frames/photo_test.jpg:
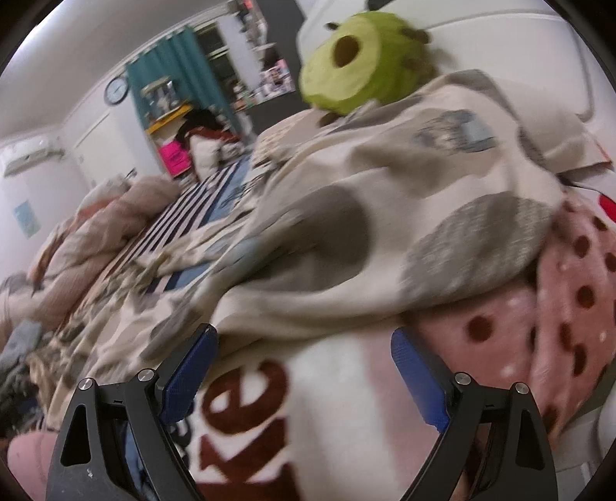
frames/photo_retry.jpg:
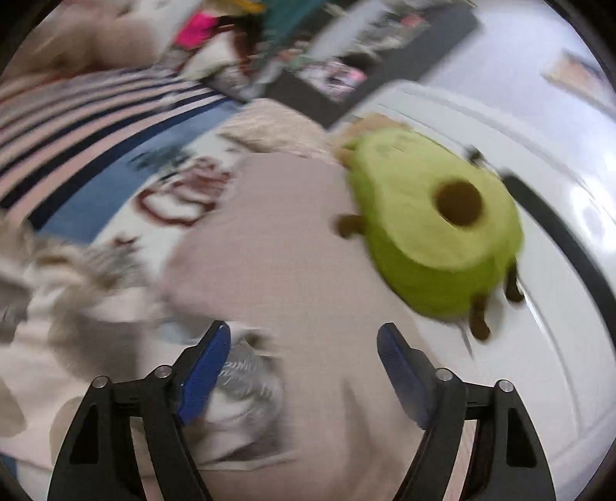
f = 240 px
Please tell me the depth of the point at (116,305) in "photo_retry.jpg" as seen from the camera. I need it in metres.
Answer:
0.14
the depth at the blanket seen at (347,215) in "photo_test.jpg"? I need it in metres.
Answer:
0.14
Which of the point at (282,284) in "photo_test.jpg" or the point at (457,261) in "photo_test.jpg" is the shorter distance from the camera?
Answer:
point at (457,261) in "photo_test.jpg"
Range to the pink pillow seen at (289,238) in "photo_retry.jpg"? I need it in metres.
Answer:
0.24
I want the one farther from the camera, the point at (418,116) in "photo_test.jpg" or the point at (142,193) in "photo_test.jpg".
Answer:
point at (142,193) in "photo_test.jpg"
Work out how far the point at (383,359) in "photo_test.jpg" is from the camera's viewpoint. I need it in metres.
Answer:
0.12
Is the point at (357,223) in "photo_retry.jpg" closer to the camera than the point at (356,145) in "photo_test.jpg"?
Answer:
No
